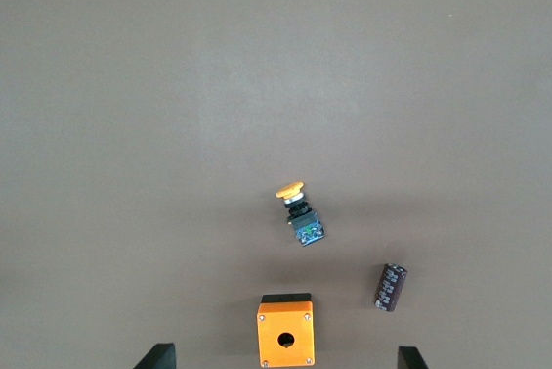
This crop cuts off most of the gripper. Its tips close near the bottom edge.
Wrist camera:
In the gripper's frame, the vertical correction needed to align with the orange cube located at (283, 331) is 12.5 centimeters down.
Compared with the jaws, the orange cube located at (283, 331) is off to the left.
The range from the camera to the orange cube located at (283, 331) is 49.2 centimeters.
